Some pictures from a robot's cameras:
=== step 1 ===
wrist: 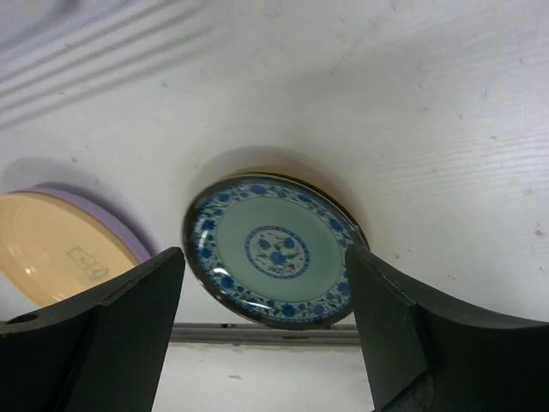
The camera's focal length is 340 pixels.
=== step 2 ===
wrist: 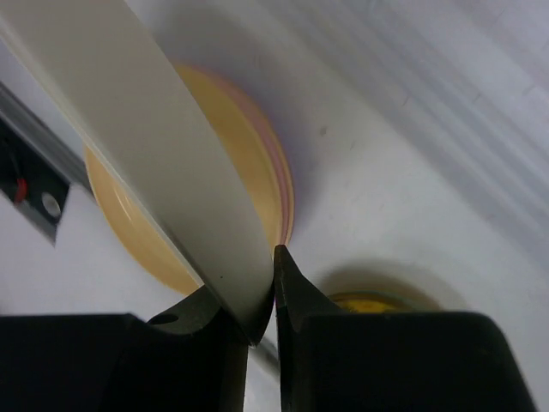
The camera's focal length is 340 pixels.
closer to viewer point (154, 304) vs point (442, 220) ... point (442, 220)
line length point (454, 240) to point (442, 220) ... 18 mm
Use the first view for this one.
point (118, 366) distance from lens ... 88 mm
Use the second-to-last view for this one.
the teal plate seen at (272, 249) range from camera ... 268 mm
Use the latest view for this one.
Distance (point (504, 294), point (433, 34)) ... 190 mm
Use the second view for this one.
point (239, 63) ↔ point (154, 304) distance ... 302 mm
